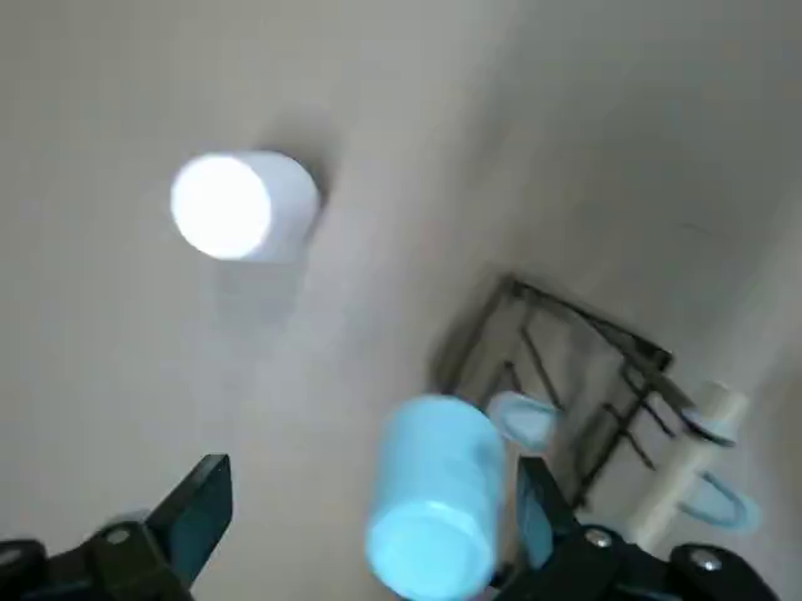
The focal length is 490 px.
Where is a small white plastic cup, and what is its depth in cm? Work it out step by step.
Location: (241, 205)
Edges: (245, 153), (245, 259)
Span in the image = 259 - 153 = 106 px
Actual span: about 6.0 cm
Depth = focal length * actual span / span in the image = 490 * 6.0 / 106 = 27.7 cm
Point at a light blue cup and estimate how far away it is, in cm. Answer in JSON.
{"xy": [432, 526], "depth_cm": 20.7}
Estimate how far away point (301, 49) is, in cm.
32.4
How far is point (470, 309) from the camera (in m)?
0.352
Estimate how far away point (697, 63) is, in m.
0.310
